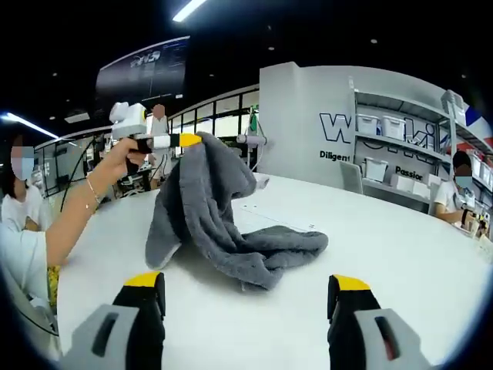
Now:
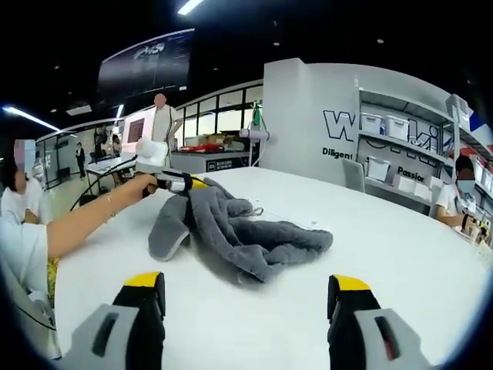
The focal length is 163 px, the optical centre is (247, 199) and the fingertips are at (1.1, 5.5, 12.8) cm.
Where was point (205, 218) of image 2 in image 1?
[199, 227]
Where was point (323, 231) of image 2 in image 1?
[319, 233]
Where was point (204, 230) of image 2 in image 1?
[199, 238]
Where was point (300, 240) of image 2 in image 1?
[295, 244]
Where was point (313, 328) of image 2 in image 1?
[312, 330]
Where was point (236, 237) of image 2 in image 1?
[233, 242]
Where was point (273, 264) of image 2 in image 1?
[274, 269]
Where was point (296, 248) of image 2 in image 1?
[293, 252]
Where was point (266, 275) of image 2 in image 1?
[264, 280]
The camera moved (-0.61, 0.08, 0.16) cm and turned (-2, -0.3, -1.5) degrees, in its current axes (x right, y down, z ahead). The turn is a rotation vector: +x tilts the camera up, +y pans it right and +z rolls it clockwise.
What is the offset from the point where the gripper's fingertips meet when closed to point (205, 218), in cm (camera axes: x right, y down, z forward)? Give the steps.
Same point in image 1: (199, 227)
Lens distortion: small
Corrected for the turn = (199, 227) rotated by (2, 0.3, 1.5) degrees = (200, 220)
Parallax in x = 200 - 205 = -5 px, too small to triangulate
Depth by eye ≈ 26.0 cm
Right of the camera ≈ -6.9 cm
Down from the camera ≈ 3.1 cm
From the fingertips = (right, down, depth) - fingertips = (-6.9, 3.1, 26.0) - (1.1, 5.5, 12.8) = (-8.0, -2.4, 13.2) cm
Between the fingers? no
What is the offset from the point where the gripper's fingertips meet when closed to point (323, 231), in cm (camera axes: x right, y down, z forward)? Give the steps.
Same point in image 1: (319, 233)
Lens distortion: small
Corrected for the turn = (319, 233) rotated by (2, 0.3, 1.5) degrees = (319, 229)
Parallax in x = 319 - 323 = -4 px, too small to triangulate
Depth by eye ≈ 29.5 cm
Right of the camera ≈ 15.4 cm
Down from the camera ≈ 6.4 cm
From the fingertips = (right, down, depth) - fingertips = (15.4, 6.4, 29.5) - (1.1, 5.5, 12.8) = (14.3, 0.9, 16.7) cm
Between the fingers? no
